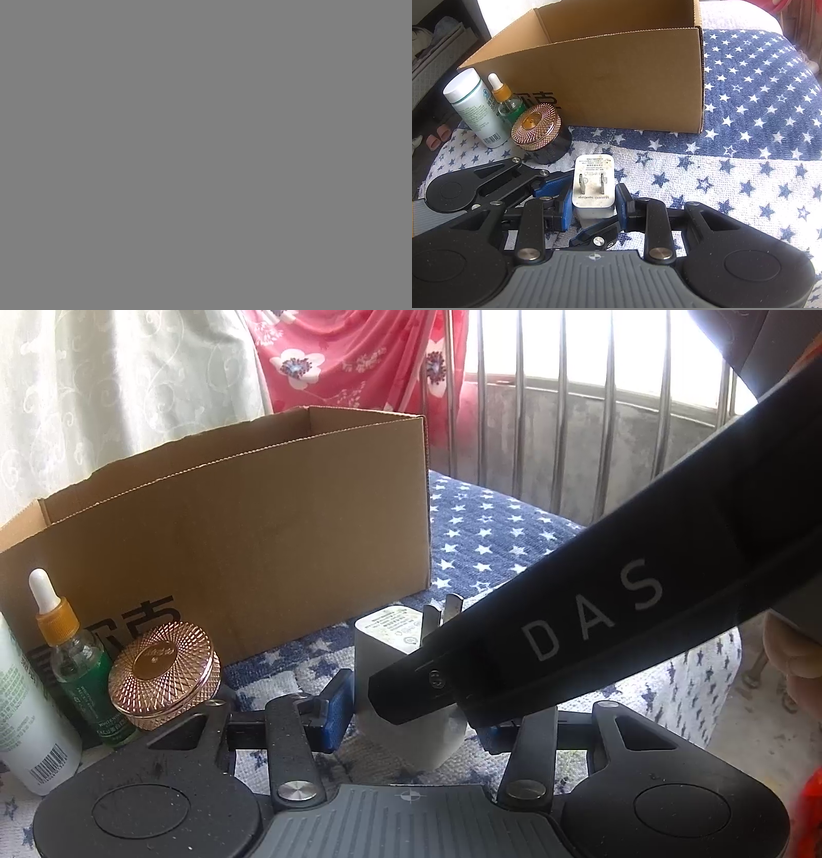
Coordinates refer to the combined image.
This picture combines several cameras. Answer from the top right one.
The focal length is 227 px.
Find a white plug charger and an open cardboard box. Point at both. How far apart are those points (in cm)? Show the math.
White plug charger: pixel (595, 191), depth: about 11.8 cm
Open cardboard box: pixel (612, 73), depth: about 18.9 cm
Difference in the image plane: about 8.3 cm
Depth difference = 18.9 - 11.8 = 7.1 cm
Total distance = sqrt(difference in the image plane^2 + depth difference^2) = sqrt(8.3^2 + 7.1^2) = 10.9 cm
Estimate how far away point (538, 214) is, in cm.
7.8
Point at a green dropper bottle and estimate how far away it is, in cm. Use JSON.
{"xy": [507, 104], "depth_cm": 24.8}
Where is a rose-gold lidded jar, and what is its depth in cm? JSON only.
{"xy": [539, 131], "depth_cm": 21.8}
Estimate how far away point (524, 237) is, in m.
0.063
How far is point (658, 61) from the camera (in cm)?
16.2
